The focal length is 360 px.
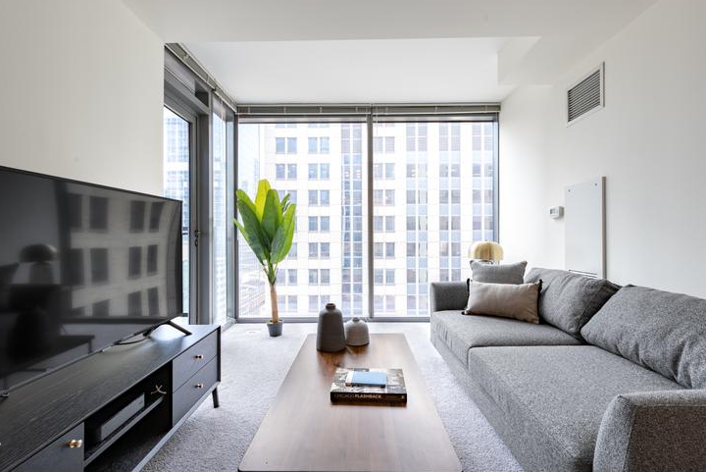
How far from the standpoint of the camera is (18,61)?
57.6 inches

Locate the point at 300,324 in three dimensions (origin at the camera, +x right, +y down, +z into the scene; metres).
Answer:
(-0.62, 1.05, 4.28)

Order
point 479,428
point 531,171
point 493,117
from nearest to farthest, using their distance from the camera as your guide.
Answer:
point 479,428 < point 531,171 < point 493,117

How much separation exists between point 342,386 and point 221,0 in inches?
88.2

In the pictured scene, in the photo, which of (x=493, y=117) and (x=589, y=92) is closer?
(x=589, y=92)

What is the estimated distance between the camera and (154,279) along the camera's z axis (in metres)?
1.99

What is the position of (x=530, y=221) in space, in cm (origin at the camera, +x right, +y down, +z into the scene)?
(181, -15, 363)

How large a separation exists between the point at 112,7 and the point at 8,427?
6.89 feet

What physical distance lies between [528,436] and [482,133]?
3.75 m

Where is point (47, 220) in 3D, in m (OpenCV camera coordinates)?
(-1.12, -0.06, 1.32)

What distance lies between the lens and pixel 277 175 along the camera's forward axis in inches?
172

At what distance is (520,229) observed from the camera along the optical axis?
386 cm

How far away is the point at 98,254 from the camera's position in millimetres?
1564

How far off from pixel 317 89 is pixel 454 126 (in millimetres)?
1729

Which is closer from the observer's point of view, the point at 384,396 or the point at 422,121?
the point at 384,396

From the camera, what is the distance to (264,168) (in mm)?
4371

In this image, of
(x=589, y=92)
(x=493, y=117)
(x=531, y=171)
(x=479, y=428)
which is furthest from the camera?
(x=493, y=117)

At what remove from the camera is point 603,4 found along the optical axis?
84.6 inches

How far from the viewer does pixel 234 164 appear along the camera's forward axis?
4.22 meters

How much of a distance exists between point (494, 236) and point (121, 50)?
3.96 metres

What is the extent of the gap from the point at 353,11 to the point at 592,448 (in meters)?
2.46

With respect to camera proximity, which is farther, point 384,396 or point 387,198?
point 387,198

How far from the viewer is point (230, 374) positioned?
277 centimetres
